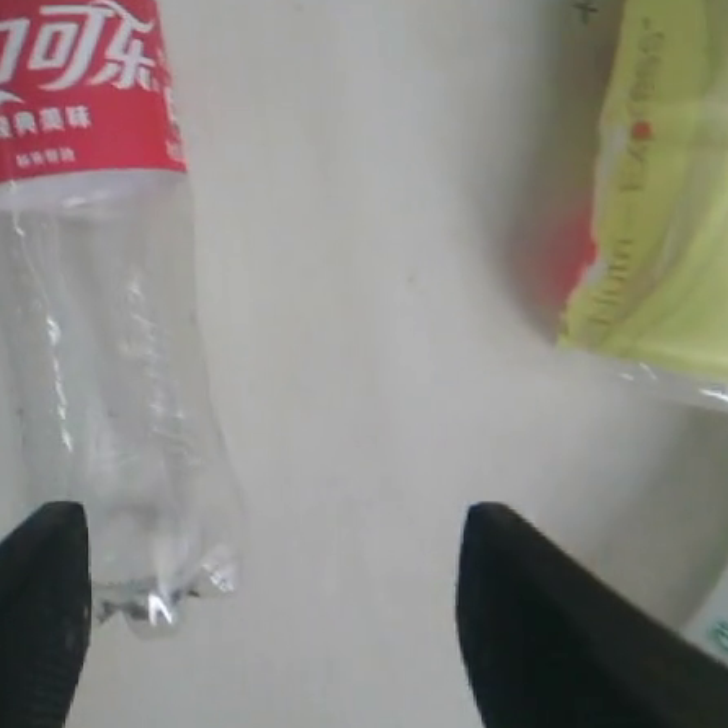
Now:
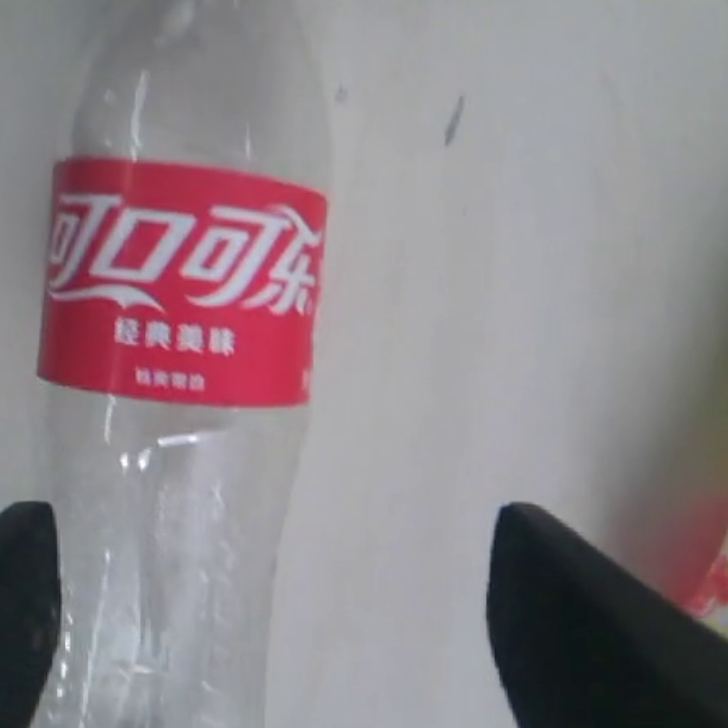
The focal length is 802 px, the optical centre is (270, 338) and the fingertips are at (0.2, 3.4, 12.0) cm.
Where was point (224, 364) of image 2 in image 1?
[86, 135]
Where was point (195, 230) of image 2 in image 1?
[31, 30]
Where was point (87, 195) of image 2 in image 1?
out of view
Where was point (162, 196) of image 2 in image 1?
out of view
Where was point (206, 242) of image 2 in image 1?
[43, 37]
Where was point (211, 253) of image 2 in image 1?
[49, 46]
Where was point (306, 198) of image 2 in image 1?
out of view
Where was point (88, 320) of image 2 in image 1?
out of view
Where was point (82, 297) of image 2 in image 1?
out of view
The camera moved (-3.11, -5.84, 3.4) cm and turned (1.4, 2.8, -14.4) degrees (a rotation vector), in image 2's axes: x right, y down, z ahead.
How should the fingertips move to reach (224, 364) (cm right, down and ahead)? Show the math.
In image 1: (86, 135)
Lens distortion: small
Corrected for the turn = (86, 135) rotated by (-1.4, -2.8, 14.4) degrees = (100, 109)
Disparity in y = 109 - 364 = -255 px
Pixels from centre = 109 - 338 = -229 px
Depth = (focal length × move down - pixels from centre × move ahead) / disparity = (802 × (-5.84) - (-229) × 3.4) / (-255) = (-4683.68 - (-778.6)) / (-255) = -3905.08 / (-255) = 15.3 cm
Right of the camera = (x - centre x) × depth / focal length = (224 - 270) × 15.3 / 802 = -0.9 cm
Down from the camera = (y - centre y) × depth / focal length = (364 - 338) × 15.3 / 802 = 0.5 cm
Offset = (right, down, depth) - fingertips = (-0.9, 0.5, 15.3) - (0.2, 3.4, 12.0) = (-1.1, -2.9, 3.3) cm
Between the fingers? no
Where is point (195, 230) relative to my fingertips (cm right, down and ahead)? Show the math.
In image 1: (31, 30)
Lens distortion: small
Corrected for the turn = (31, 30) rotated by (-1.4, -2.8, 14.4) degrees = (73, -6)
Disparity in y = -6 - 230 = -236 px
Pixels from centre = -6 - 338 = -344 px
Depth = (focal length × move down - pixels from centre × move ahead) / disparity = (802 × (-5.84) - (-344) × 3.4) / (-236) = (-4683.68 - (-1169.6)) / (-236) = -3514.08 / (-236) = 14.9 cm
Right of the camera = (x - centre x) × depth / focal length = (195 - 270) × 14.9 / 802 = -1.4 cm
Down from the camera = (y - centre y) × depth / focal length = (230 - 338) × 14.9 / 802 = -2.0 cm
Offset = (right, down, depth) - fingertips = (-1.4, -2.0, 14.9) - (0.2, 3.4, 12.0) = (-1.6, -5.4, 2.9) cm
Between the fingers? no
